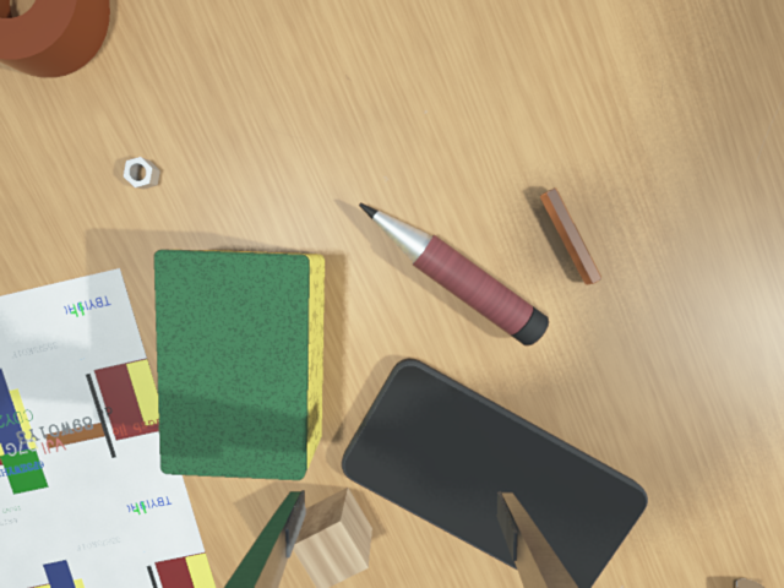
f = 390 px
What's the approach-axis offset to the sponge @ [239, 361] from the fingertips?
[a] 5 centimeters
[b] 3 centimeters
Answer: [b] 3 centimeters
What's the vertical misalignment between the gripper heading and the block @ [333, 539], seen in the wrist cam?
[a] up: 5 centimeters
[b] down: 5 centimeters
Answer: [b] down: 5 centimeters
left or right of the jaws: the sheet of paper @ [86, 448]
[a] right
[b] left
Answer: [b] left
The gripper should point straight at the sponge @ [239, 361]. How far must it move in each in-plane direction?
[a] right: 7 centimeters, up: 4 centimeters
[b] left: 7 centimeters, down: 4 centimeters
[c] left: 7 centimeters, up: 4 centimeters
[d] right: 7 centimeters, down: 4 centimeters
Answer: [c] left: 7 centimeters, up: 4 centimeters
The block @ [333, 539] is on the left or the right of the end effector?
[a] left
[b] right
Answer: [a] left
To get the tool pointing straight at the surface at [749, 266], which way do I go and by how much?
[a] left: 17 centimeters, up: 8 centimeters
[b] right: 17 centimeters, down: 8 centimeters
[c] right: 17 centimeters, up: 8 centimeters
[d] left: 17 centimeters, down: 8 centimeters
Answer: [c] right: 17 centimeters, up: 8 centimeters
